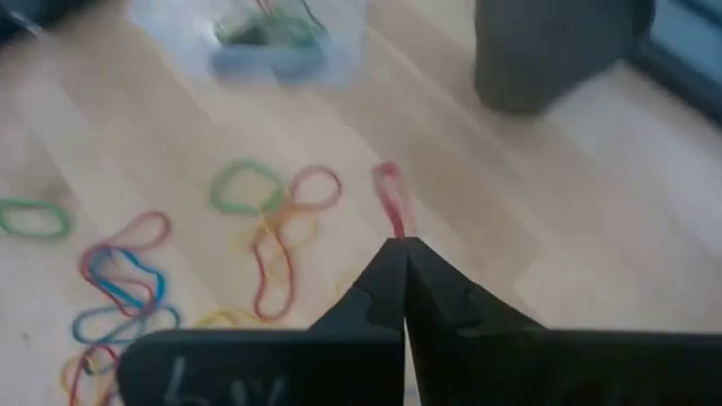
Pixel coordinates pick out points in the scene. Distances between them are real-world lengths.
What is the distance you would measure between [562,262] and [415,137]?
16.5 centimetres

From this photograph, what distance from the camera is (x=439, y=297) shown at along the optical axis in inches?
2.77

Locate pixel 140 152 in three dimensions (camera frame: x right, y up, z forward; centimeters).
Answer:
(-21.0, 4.7, 35.0)

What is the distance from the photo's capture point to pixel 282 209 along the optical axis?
12.86 inches

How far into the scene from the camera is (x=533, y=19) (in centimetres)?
27.5

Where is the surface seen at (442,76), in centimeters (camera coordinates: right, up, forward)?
(8.3, 12.4, 36.2)

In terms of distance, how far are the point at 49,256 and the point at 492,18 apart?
16.59 inches

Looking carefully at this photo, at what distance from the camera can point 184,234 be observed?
32.4 cm

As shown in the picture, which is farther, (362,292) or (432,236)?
(432,236)

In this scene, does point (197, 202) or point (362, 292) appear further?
point (197, 202)

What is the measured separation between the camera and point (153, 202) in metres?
0.334

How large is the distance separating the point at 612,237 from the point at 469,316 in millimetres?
310

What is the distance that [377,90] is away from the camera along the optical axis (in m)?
0.360

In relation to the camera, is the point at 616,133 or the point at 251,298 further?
the point at 616,133

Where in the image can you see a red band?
(390, 194)

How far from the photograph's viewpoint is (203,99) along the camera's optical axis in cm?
36.6

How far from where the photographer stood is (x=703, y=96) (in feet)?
1.096

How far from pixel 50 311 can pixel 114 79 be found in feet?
0.762

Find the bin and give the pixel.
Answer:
(265,41)
